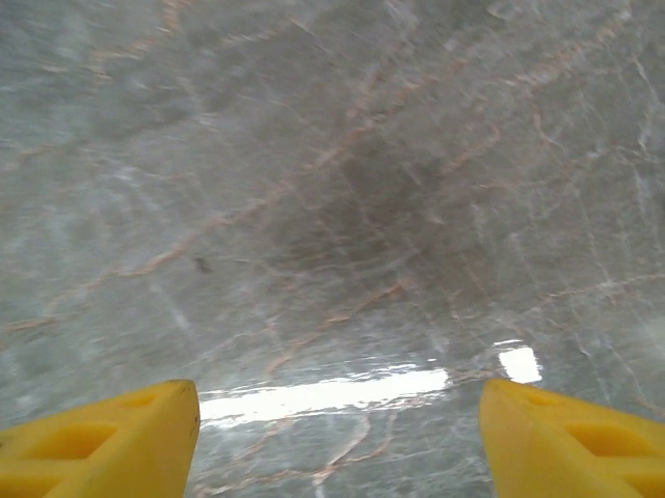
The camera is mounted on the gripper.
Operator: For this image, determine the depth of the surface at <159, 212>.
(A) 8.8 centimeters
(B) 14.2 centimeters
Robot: B
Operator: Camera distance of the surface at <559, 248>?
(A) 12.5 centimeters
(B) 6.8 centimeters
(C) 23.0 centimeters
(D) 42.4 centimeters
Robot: A
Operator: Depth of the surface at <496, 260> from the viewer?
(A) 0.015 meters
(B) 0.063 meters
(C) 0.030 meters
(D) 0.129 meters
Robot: D
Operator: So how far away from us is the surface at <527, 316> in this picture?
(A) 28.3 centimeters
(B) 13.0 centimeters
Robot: B
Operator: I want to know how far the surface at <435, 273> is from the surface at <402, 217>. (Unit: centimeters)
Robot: 2.1 centimeters
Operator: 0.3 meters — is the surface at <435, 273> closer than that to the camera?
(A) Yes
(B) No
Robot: A
